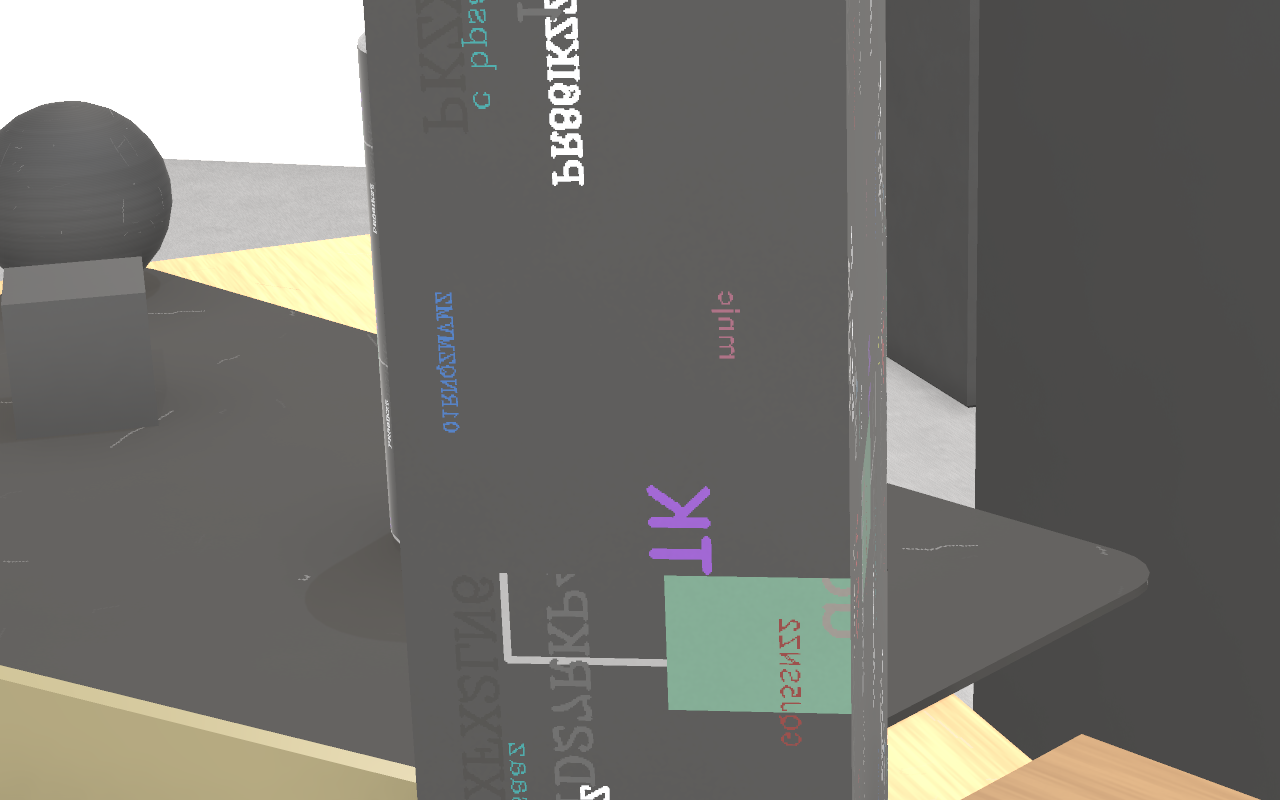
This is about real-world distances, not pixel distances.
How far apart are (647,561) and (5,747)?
19.2 centimetres

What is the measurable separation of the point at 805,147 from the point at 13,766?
236 millimetres

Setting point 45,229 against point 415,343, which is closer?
point 415,343

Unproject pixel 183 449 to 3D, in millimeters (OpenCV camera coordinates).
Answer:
(-130, 14, 736)

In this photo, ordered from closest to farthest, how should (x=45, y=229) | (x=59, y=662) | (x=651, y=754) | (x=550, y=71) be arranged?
(x=550, y=71), (x=651, y=754), (x=59, y=662), (x=45, y=229)

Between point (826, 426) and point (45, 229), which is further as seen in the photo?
point (45, 229)

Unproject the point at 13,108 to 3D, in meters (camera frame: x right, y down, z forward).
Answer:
(-1.050, -0.488, 4.328)

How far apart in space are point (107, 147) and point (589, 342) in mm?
564

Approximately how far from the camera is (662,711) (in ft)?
1.115

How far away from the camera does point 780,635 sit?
33.4 centimetres

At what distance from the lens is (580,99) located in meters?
0.315

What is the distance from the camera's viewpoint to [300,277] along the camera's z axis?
0.911m

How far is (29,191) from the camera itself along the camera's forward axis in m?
0.849

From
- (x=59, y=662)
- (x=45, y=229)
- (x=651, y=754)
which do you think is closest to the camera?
(x=651, y=754)

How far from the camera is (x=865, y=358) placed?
37.4 cm

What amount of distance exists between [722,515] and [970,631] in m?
0.279

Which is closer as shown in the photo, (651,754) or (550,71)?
(550,71)

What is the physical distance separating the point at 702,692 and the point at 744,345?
48 mm

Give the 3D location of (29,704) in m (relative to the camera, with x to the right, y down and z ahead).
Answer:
(-0.111, 0.056, 0.471)

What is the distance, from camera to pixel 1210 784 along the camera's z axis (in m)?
0.416

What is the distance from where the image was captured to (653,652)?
0.337 meters

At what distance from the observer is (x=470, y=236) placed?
322 mm

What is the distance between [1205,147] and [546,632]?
0.610m
